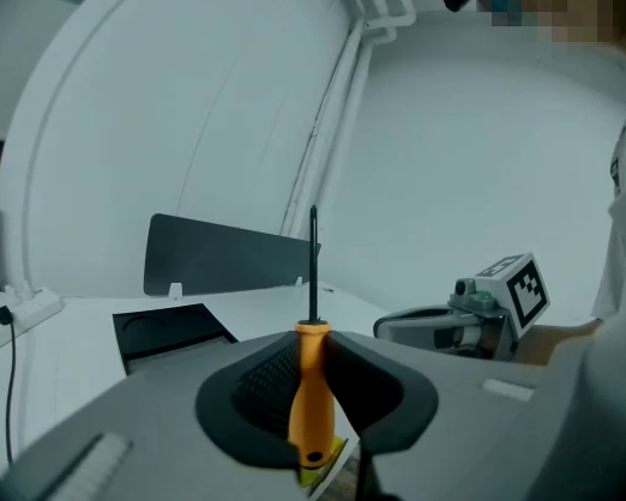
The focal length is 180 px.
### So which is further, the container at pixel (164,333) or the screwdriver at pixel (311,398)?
Probably the container.

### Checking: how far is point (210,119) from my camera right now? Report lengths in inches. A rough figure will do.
Somewhere near 19 in.

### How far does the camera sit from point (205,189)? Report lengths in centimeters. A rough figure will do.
It's roughly 56 cm from the lens.

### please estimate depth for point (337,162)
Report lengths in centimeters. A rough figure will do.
Its depth is about 103 cm.

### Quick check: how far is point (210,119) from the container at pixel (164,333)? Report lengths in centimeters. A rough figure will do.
About 64 cm apart.

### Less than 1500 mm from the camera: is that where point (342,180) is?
Yes.

